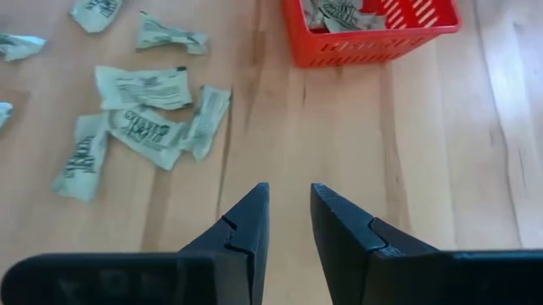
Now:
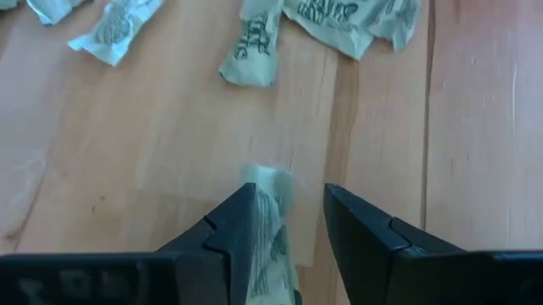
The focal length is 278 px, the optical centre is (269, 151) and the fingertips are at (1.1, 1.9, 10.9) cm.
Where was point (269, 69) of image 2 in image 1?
[93, 184]
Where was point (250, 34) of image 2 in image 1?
[77, 158]
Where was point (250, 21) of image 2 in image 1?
[80, 144]
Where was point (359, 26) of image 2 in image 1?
[168, 146]
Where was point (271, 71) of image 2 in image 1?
[94, 186]
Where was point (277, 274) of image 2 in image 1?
out of view
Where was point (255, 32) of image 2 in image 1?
[81, 156]
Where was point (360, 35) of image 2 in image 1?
[169, 152]
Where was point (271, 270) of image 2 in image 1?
out of view
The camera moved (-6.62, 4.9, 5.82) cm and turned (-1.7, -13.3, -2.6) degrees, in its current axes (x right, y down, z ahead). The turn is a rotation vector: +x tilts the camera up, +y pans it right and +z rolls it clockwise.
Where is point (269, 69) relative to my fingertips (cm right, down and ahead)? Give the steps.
In image 1: (93, 184)
Lens distortion: small
Without the rotation = (93, 184) rotated by (1.7, 13.3, 2.6) degrees = (172, 167)
Parallax in y = 167 - 69 = 98 px
Pixels from centre = 167 - 151 = 16 px
Depth = (focal length * move down - pixels from centre * move ahead) / parallax = (278 * 4.9 - 16 * 5.82) / 98 = (1362.2 - 93.12) / 98 = 1269.08 / 98 = 12.9 cm
Right of the camera = (x - centre x) * depth / focal length = (269 - 269) * 12.9 / 278 = 0.0 cm
Down from the camera = (y - centre y) * depth / focal length = (69 - 151) * 12.9 / 278 = -3.8 cm
Offset = (right, down, depth) - fingertips = (0.0, -3.8, 12.9) - (1.1, 1.9, 10.9) = (-1.1, -5.7, 2.0) cm
Between the fingers? no
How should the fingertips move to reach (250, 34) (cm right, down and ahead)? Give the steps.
In image 1: (77, 158)
Lens distortion: small
Without the rotation = (77, 158) rotated by (1.7, 13.3, 2.6) degrees = (160, 143)
Parallax in y = 143 - 34 = 109 px
Pixels from centre = 143 - 151 = -8 px
Depth = (focal length * move down - pixels from centre * move ahead) / parallax = (278 * 4.9 - (-8) * 5.82) / 109 = (1362.2 - (-46.56)) / 109 = 1408.76 / 109 = 12.9 cm
Right of the camera = (x - centre x) * depth / focal length = (250 - 269) * 12.9 / 278 = -0.9 cm
Down from the camera = (y - centre y) * depth / focal length = (34 - 151) * 12.9 / 278 = -5.4 cm
Offset = (right, down, depth) - fingertips = (-0.9, -5.4, 12.9) - (1.1, 1.9, 10.9) = (-2.0, -7.3, 2.0) cm
Between the fingers? no
